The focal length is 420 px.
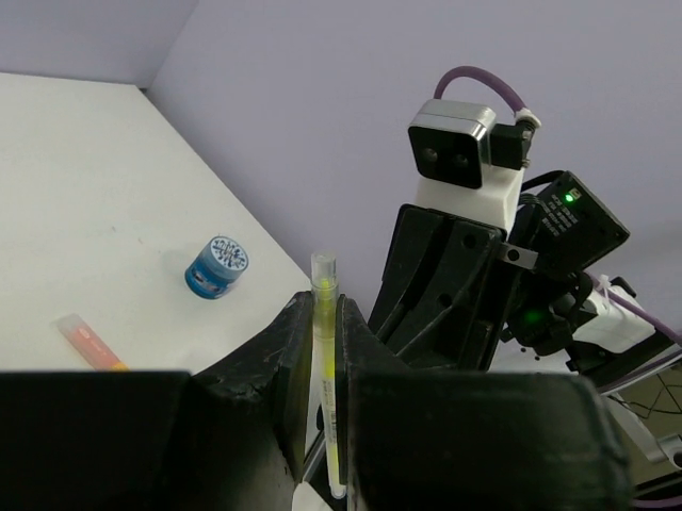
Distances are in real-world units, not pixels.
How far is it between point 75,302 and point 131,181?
0.836ft

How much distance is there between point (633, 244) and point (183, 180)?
2.486 feet

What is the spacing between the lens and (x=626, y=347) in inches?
18.96

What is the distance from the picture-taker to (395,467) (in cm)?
3.0

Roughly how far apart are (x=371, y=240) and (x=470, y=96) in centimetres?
30.4

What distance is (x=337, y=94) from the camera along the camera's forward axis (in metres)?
0.75

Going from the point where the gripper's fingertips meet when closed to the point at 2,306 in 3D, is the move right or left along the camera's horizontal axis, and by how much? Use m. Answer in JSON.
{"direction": "left", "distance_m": 0.329}

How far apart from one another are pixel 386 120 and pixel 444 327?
0.58 metres

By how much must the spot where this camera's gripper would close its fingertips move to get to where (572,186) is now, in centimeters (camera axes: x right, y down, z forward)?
(15.3, -6.3, 11.3)

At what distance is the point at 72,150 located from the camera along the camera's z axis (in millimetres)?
607

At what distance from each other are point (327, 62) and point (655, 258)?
630mm

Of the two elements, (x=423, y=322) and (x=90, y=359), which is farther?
(x=90, y=359)

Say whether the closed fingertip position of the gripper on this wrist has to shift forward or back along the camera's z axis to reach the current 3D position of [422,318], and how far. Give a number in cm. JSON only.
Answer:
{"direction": "forward", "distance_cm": 5.8}

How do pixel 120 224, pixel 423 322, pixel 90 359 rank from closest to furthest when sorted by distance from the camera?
pixel 423 322 → pixel 90 359 → pixel 120 224

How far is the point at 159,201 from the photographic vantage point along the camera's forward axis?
0.67 m

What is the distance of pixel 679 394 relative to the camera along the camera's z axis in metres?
0.70

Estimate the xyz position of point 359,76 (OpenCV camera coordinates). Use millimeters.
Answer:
(32, -319, 724)

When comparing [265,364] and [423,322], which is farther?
[423,322]

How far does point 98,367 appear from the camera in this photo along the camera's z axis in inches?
16.96

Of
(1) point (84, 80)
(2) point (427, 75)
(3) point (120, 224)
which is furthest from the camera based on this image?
(1) point (84, 80)

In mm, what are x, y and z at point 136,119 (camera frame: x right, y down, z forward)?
(-376, -257, 763)

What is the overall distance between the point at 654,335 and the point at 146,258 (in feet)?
2.10

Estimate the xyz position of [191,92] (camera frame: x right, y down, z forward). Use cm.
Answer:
(-30.4, -33.9, 84.2)

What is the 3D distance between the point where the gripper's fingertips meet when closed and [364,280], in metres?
0.69

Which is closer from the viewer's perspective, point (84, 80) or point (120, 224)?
point (120, 224)

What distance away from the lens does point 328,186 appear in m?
0.80

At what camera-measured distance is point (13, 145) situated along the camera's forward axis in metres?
0.54
